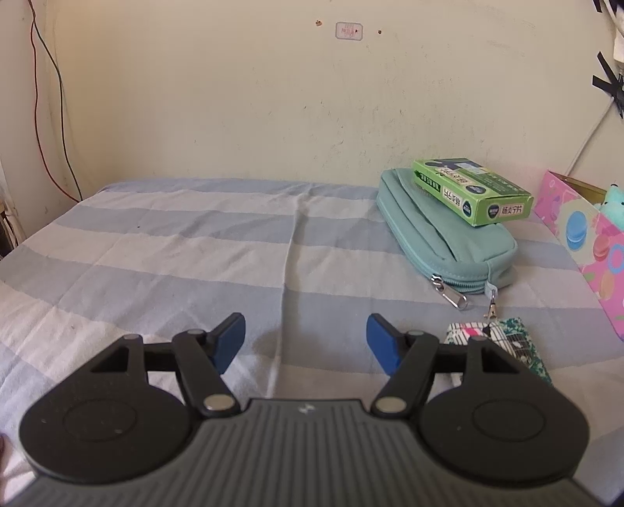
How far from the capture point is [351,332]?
6.83 inches

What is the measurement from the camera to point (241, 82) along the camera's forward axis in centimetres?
34.2

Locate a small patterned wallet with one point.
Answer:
[503,343]

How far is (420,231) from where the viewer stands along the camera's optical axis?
0.765 feet

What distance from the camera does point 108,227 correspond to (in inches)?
11.51

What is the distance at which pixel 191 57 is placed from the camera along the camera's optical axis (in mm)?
323

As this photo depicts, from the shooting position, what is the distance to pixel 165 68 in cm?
33.3

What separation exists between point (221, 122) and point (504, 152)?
418 mm

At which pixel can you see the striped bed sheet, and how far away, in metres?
(175,249), 0.251 metres

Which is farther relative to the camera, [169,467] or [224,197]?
[224,197]

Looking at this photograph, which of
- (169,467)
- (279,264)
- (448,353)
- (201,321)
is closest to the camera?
(169,467)

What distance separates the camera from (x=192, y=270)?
0.226m

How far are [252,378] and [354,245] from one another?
15.3 centimetres

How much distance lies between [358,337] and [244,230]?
0.161 meters

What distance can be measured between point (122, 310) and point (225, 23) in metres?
0.369

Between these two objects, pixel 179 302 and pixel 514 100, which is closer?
pixel 179 302

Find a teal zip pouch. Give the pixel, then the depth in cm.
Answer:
[440,233], 22.1 cm

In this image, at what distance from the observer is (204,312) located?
186 mm

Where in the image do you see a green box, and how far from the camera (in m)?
[472,191], 0.223 m

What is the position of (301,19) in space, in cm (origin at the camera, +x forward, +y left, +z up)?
(28.5, 0.4, 29.6)

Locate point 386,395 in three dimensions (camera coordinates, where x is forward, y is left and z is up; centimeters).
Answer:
(6.4, -2.0, -3.5)
